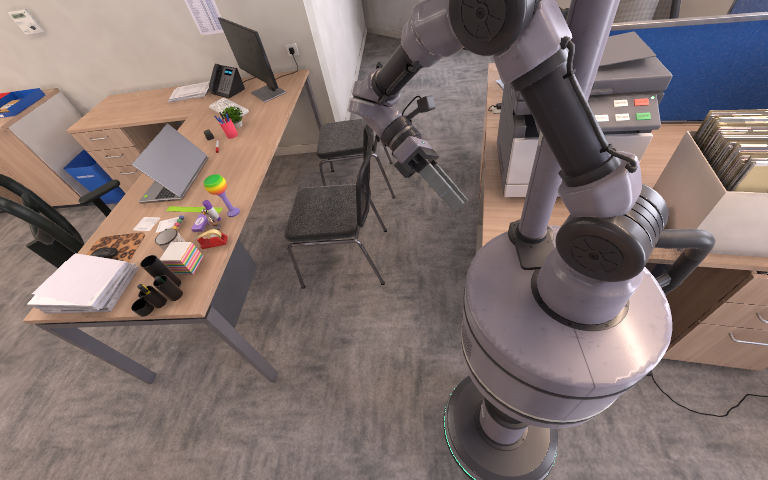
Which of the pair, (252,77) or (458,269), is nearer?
(458,269)

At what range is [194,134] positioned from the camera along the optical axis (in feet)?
7.196

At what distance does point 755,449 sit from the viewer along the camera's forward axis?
135.7 centimetres

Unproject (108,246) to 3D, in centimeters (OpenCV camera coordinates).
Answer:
(-127.6, 3.0, 156.6)

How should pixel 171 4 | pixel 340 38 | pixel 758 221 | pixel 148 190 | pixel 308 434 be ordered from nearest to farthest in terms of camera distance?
pixel 758 221 → pixel 308 434 → pixel 148 190 → pixel 171 4 → pixel 340 38

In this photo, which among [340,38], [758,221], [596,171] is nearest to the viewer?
[596,171]

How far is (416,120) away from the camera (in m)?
3.365

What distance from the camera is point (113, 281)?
1344 millimetres

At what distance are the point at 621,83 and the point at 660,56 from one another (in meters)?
0.615

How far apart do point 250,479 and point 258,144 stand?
1718 mm

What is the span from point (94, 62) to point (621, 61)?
140.25 inches

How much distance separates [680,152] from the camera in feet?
3.914

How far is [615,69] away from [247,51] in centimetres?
207.8

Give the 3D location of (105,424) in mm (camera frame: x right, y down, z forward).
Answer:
(-1469, 973, 1783)

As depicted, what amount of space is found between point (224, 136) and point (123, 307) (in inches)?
47.84

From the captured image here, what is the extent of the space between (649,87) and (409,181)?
5.890 feet

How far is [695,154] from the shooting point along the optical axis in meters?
1.112

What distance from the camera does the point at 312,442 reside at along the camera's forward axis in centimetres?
159.2

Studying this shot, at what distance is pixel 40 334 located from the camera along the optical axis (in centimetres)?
223.8

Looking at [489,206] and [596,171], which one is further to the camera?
[489,206]

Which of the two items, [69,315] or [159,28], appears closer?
[69,315]

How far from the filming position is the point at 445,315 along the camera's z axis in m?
1.928

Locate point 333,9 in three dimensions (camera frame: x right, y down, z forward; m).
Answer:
(-0.478, -2.183, 3.203)
